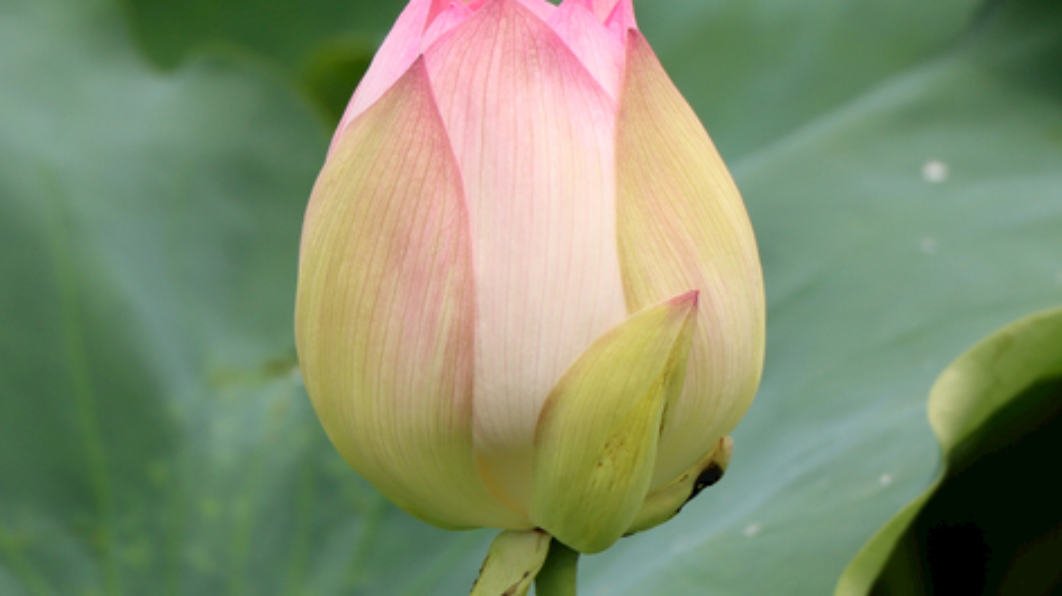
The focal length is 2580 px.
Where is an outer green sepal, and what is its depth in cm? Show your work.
Position in the image: (608, 426)
Opposite edges: (561, 540), (691, 289)
Span in the image = sqrt((691 - 561)^2 + (540 - 289)^2) = 283 px
Real span ≈ 5.2 cm
Distance from the camera = focal length * real span / span in the image = 2580 * 5.2 / 283 = 47.4 cm
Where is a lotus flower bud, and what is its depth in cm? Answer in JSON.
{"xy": [525, 271], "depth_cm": 47.4}
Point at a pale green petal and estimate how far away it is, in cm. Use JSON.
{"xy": [529, 217], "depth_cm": 47.3}
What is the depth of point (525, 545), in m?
0.49
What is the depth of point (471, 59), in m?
0.48
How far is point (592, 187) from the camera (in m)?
0.47
